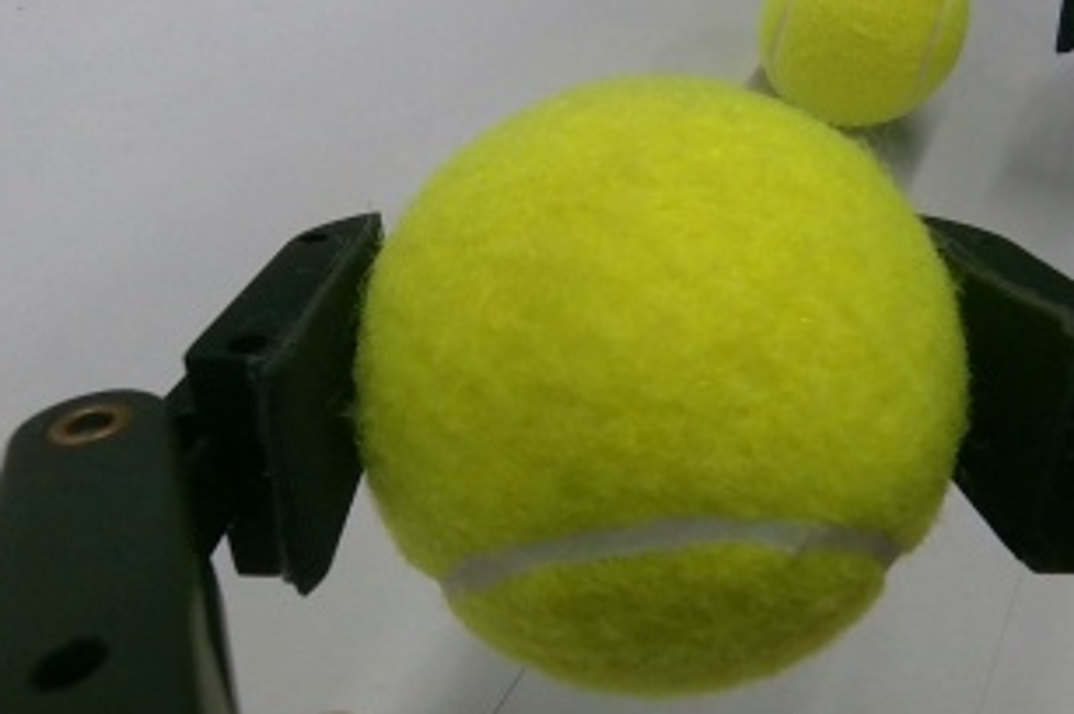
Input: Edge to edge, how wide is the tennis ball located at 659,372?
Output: Looks like 53 mm.
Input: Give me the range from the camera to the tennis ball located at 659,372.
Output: It's about 51 mm away.
